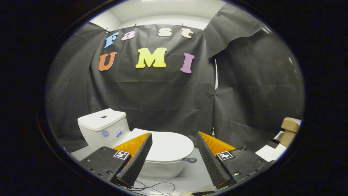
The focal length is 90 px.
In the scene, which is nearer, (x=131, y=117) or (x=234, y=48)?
(x=234, y=48)

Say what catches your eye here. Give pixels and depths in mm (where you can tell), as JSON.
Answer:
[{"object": "small white toilet", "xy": [163, 163], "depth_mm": 300}, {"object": "white block", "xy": [270, 152]}, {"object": "thin dark cable", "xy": [152, 186]}, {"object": "white tank", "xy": [103, 126]}]

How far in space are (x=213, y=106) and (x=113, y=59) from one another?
5.232 ft

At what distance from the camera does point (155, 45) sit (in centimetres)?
94.1

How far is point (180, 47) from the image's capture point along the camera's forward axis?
98.8 cm

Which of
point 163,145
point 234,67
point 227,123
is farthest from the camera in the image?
point 227,123

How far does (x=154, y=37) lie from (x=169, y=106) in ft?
3.775

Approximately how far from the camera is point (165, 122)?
1.145 meters

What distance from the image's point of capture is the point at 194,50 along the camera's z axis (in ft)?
3.312

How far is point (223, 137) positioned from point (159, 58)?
132.5cm

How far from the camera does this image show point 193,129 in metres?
1.148

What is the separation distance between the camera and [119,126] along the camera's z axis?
461 mm

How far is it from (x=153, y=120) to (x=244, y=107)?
3.540ft

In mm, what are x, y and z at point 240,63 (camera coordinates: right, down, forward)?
(543, -348, 525)

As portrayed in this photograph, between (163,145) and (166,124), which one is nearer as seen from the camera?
(163,145)

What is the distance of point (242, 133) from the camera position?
0.539 m

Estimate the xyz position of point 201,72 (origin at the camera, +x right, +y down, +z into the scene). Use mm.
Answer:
(313, -387, 1044)

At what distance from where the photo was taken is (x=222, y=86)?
2.906 feet
